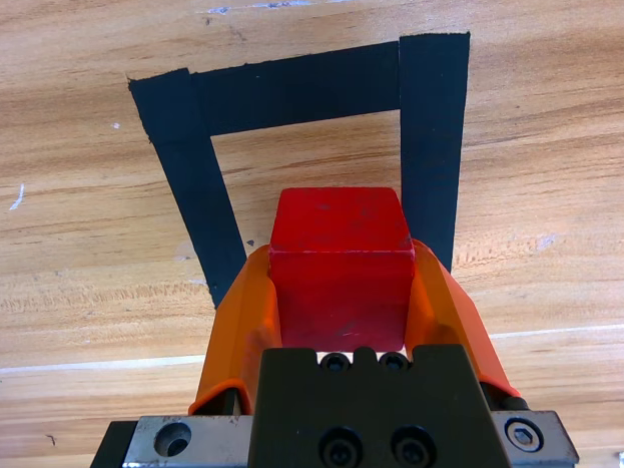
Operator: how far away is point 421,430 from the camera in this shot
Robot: 0.064 m.
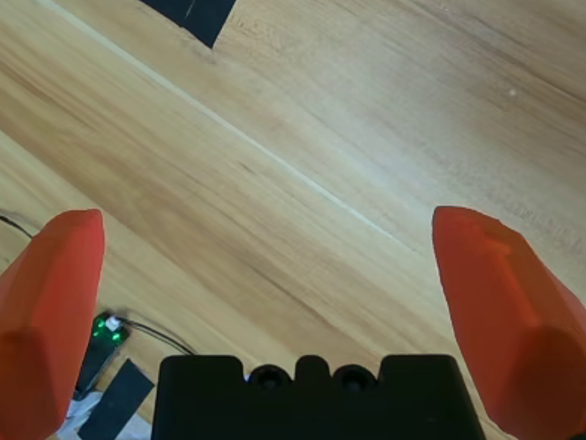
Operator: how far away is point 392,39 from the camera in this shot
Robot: 0.262 m.
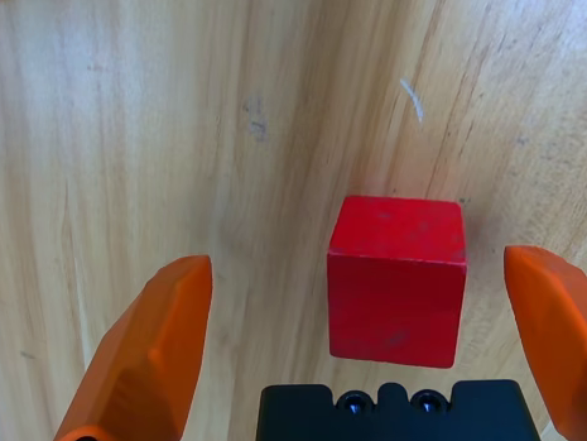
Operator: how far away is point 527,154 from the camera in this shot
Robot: 0.154 m.
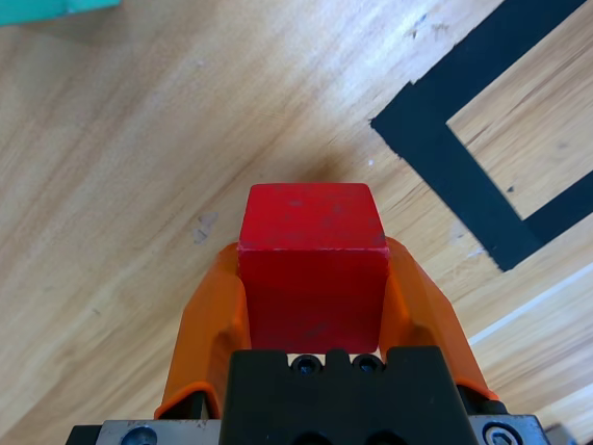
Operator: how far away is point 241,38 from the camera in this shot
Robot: 0.134 m.
